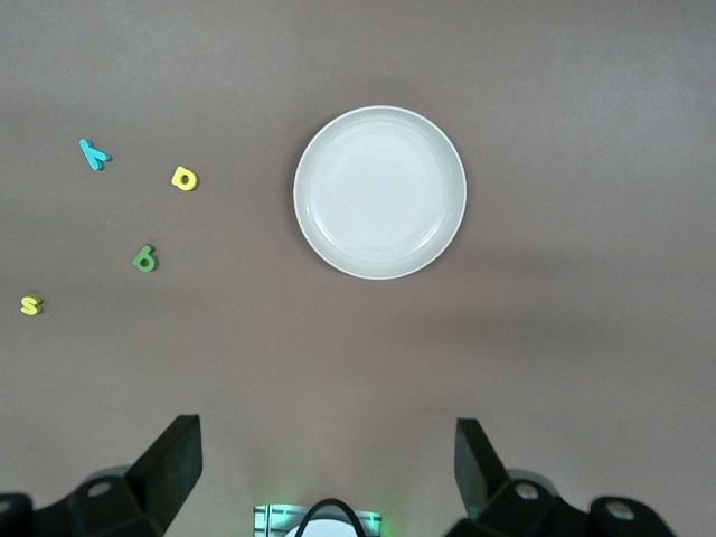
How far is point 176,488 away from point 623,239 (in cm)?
57.2

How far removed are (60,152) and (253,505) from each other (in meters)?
0.555

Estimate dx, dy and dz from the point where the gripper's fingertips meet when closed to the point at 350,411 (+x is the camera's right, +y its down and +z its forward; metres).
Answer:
(-0.003, 0.139, 0.446)

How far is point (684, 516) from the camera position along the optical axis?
66.6cm

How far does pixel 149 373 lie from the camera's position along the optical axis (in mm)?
590

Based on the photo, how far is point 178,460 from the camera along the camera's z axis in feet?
0.431

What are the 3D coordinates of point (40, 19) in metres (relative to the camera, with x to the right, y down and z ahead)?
(-0.343, -0.269, 0.461)

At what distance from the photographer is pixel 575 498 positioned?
2.151 ft

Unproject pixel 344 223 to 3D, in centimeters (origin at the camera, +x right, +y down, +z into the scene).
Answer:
(-2.0, -5.7, 52.5)

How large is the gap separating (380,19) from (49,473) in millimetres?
770

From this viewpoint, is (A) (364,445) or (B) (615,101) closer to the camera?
(B) (615,101)

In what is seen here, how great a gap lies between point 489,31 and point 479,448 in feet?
1.565

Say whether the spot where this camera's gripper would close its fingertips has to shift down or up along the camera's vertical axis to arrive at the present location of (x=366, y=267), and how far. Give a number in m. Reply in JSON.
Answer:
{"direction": "up", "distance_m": 0.063}

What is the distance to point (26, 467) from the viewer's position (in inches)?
24.88

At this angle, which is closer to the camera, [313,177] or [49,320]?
[313,177]

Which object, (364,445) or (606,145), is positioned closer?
(606,145)

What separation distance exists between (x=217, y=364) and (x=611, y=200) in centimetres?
54.8

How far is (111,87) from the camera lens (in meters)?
0.482

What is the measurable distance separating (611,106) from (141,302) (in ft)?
2.038

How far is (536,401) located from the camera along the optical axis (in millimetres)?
606

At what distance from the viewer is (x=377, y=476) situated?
0.644m

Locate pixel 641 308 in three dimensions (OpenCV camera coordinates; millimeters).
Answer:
(370, 50, 566)

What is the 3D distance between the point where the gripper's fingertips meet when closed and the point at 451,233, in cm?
38.5

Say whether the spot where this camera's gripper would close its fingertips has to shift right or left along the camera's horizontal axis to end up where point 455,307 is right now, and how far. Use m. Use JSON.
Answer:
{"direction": "right", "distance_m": 0.134}

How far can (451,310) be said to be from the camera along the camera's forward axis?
565 mm
